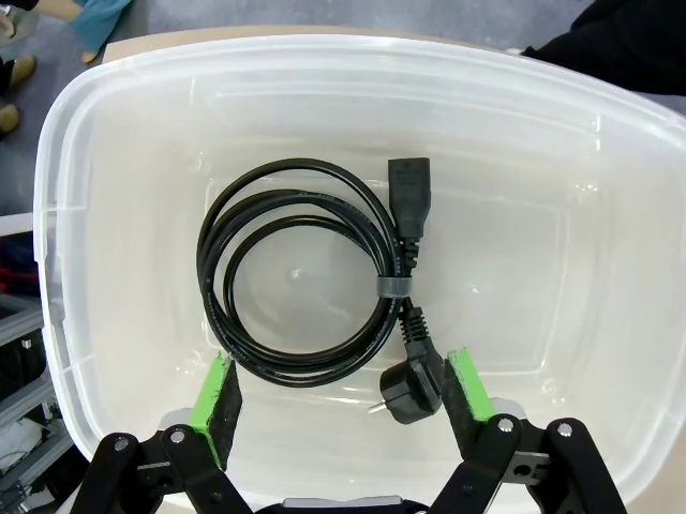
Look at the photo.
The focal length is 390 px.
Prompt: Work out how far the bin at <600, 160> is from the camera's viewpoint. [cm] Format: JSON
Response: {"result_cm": 18.5}

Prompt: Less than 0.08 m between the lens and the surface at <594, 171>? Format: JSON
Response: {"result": false}

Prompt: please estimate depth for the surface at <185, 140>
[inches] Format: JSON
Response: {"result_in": 8.5}

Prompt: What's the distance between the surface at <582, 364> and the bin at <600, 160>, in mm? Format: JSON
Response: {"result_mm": 138}

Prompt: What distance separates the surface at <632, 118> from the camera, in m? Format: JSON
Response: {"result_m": 0.124}

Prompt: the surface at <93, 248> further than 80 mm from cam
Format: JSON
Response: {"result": true}

